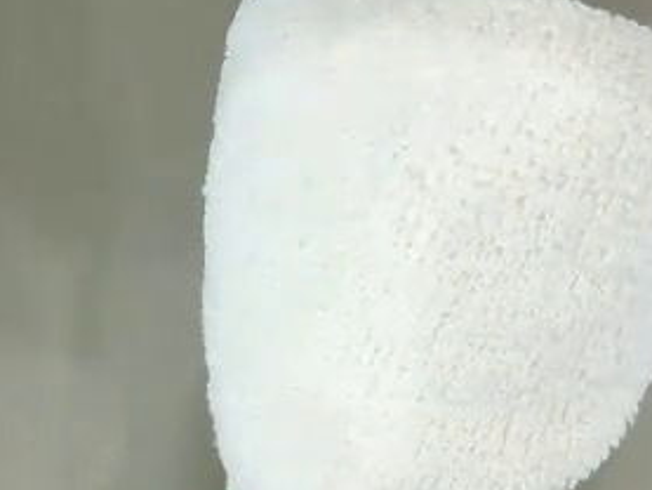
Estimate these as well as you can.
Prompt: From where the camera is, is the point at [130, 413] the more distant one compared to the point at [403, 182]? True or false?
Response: True.

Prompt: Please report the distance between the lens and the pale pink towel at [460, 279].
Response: 4 in.

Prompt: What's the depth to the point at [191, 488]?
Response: 7 in.

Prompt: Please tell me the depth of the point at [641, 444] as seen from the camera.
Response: 7 in.

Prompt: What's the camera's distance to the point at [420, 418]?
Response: 4 in.

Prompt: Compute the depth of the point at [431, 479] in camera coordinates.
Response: 4 in.

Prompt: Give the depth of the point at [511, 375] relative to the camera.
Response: 4 in.

